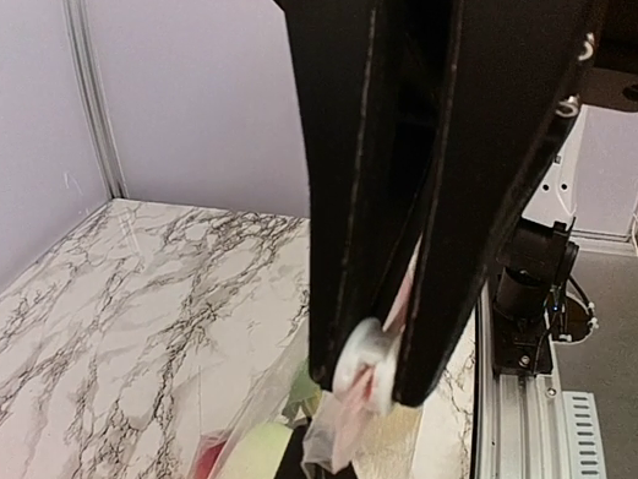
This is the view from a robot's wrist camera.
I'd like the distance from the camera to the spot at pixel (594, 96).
around 8 cm
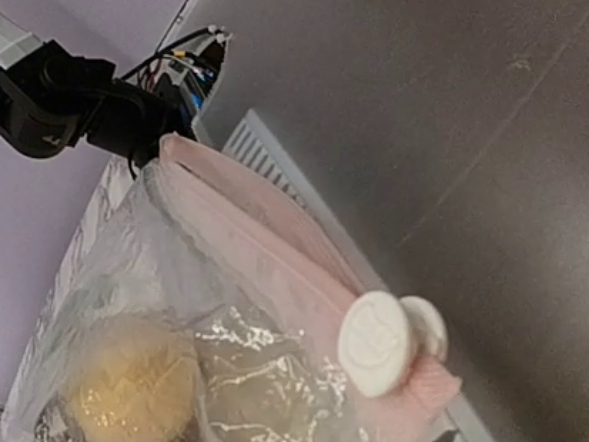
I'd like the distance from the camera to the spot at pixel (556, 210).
around 13 cm
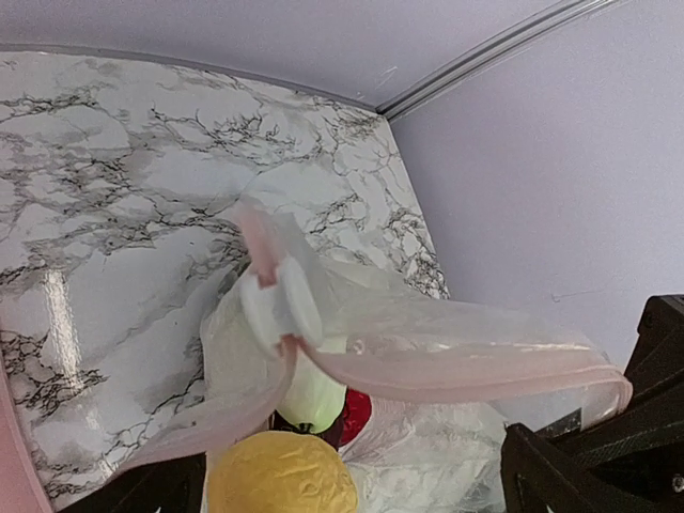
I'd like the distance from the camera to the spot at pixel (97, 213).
around 25 cm
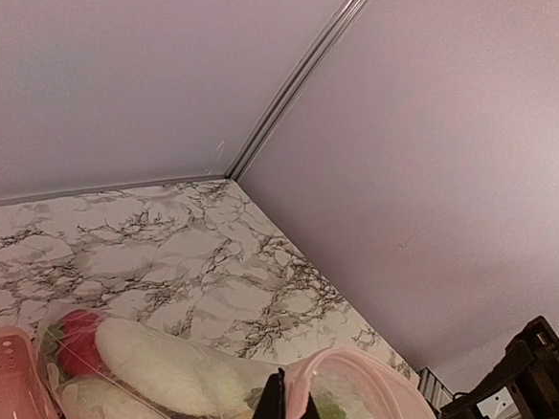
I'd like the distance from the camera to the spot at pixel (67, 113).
around 40 cm
